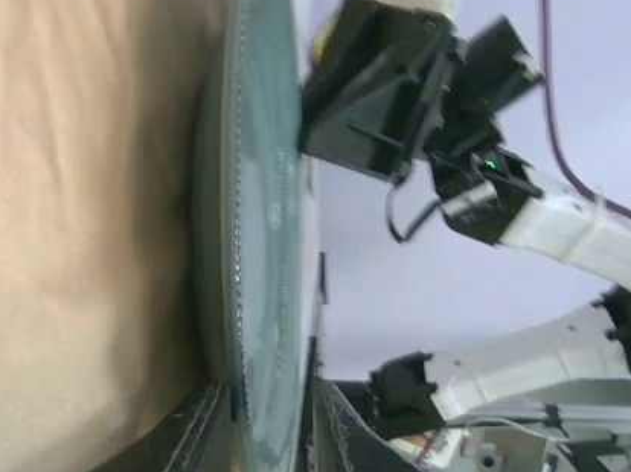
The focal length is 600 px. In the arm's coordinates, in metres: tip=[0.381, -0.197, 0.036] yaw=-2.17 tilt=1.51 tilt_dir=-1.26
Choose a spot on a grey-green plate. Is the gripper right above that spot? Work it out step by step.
Grey-green plate: at (233, 279)
Spot straight below the gripper: (168, 385)
Error right in the picture ≈ -0.014 m, after correcting for the viewing angle (in raw pixels, the point is right of the landing spot)
Error up in the picture ≈ 0.026 m
Picture right, in the arm's axes = (cos(yaw), sin(yaw)) = (cos(-2.17), sin(-2.17)) = (-0.564, -0.826)
Picture up, in the arm's axes = (-sin(yaw), cos(yaw)) = (0.826, -0.564)
Move = error right × picture right + error up × picture up = -0.014 × (-0.564, -0.826) + 0.026 × (0.826, -0.564) = (0.029, -0.003) m
Goal = tip + move = (0.381, -0.197) + (0.029, -0.003) = (0.410, -0.200) m
Distance to move = √(0.029² + (-0.003)²) = 0.029 m
Lined up (within 0.02 m)? 0.029 ≥ 0.02, so no
